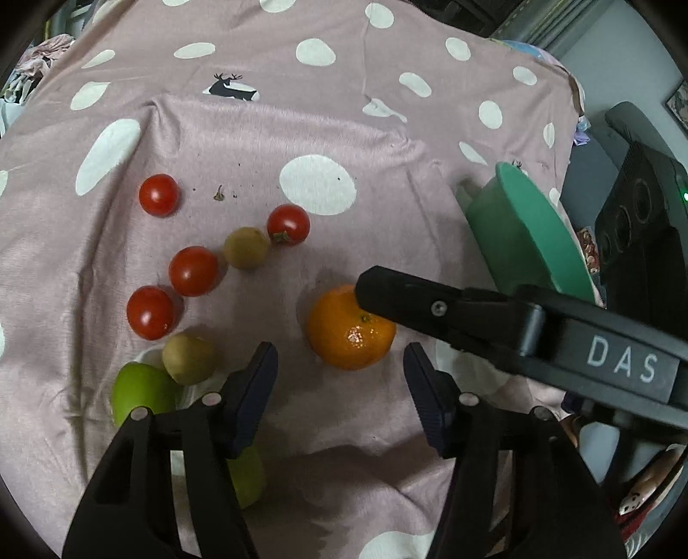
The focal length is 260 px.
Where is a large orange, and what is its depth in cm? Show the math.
Location: (349, 338)
Edges: (316, 303), (379, 360)
Apparent span = sqrt((379 - 316)**2 + (360 - 303)**2) = 85 px
Physical span ~ 4.2 cm
Depth = focal length * physical span / apparent span = 260 * 4.2 / 85 = 12.8 cm
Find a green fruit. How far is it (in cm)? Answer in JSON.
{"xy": [189, 360], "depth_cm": 10.0}
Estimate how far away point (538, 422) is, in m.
0.058
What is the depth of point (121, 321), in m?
0.104
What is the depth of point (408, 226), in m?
0.214
